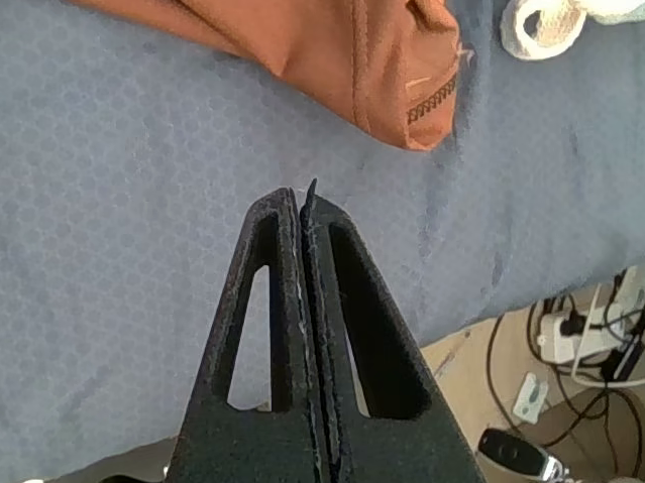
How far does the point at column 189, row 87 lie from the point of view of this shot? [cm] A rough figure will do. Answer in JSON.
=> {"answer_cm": 28}
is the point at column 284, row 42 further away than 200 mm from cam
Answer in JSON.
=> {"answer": true}
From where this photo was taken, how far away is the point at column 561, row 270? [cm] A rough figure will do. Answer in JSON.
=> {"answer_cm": 46}
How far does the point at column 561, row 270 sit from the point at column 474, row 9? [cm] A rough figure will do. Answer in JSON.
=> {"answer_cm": 19}
